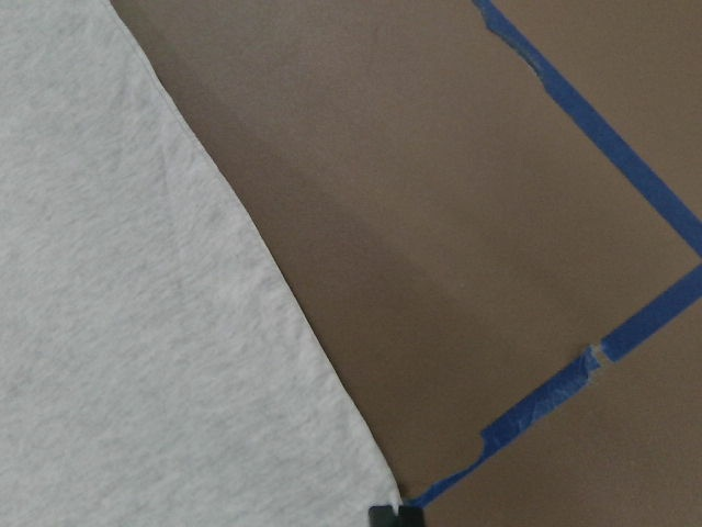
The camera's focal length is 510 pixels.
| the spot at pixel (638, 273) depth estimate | 20.9 centimetres |
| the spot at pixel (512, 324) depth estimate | 21.2 centimetres |
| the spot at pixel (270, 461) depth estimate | 21.5 centimetres |
